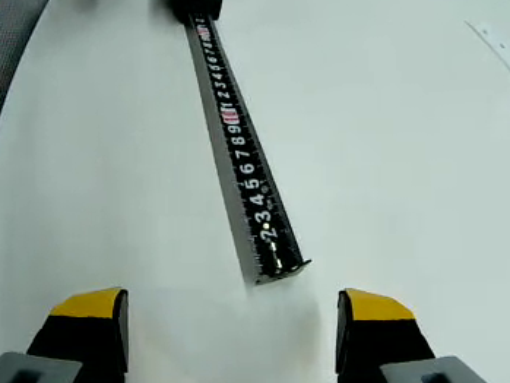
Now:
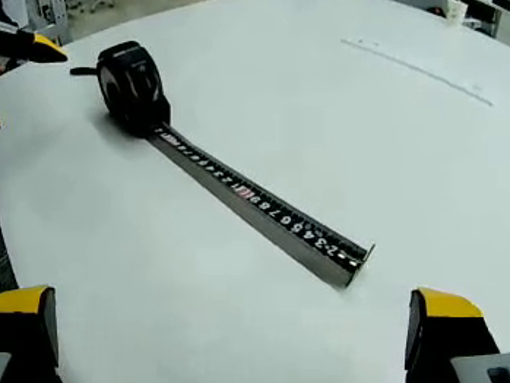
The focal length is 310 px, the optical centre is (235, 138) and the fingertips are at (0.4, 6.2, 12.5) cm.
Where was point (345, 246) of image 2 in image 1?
[285, 238]
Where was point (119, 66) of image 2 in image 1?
out of view
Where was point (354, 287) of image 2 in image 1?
[263, 290]
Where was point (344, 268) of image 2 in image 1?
[261, 265]
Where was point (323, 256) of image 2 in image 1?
[250, 235]
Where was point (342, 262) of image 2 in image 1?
[266, 256]
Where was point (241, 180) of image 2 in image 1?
[238, 102]
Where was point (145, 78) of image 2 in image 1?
out of view
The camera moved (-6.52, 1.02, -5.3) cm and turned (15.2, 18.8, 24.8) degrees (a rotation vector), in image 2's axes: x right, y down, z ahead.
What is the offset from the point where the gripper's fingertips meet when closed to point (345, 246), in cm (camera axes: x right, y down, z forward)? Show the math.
In image 1: (285, 238)
Lens distortion: too large to triangulate
Depth by eye ≈ 18.5 cm
Right of the camera ≈ 7.3 cm
Down from the camera ≈ 7.1 cm
Offset = (right, down, depth) − fingertips = (7.3, 7.1, 18.5) − (0.4, 6.2, 12.5) = (6.9, 0.9, 6.0) cm
Would closing now pinch that exact spot? no
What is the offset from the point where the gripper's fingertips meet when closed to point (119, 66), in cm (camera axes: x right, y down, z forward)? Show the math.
In image 1: out of view, so can't triangulate
Depth by eye ≈ 27.8 cm
Right of the camera ≈ -11.2 cm
Down from the camera ≈ -7.0 cm
Offset = (right, down, depth) − fingertips = (-11.2, -7.0, 27.8) − (0.4, 6.2, 12.5) = (-11.6, -13.2, 15.3) cm
Would closing now pinch that exact spot? no
